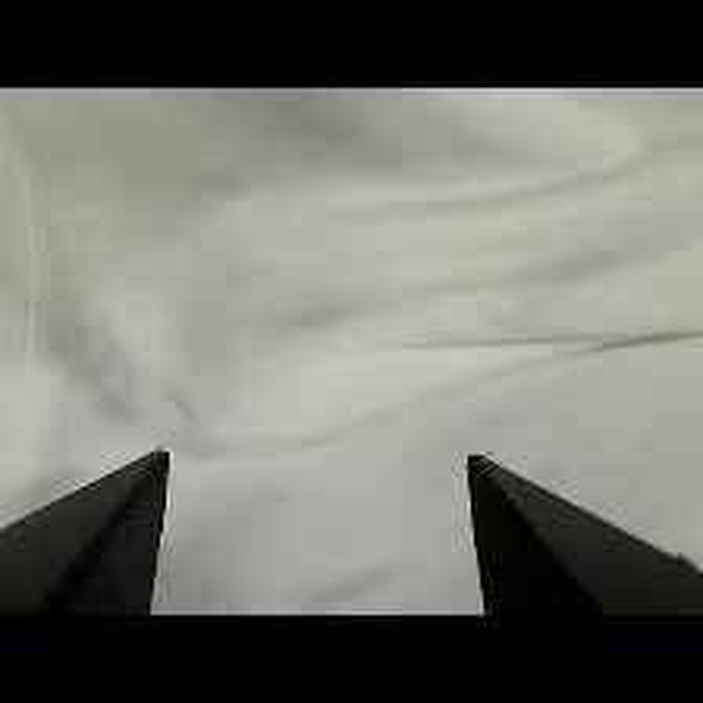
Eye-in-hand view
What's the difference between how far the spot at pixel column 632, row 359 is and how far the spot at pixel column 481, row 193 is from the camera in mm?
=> ~46 millimeters.
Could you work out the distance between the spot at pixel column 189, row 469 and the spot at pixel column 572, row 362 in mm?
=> ~126 millimeters.
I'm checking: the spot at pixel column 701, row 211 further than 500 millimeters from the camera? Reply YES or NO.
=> NO.
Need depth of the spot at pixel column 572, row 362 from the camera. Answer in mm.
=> ~245 millimeters.
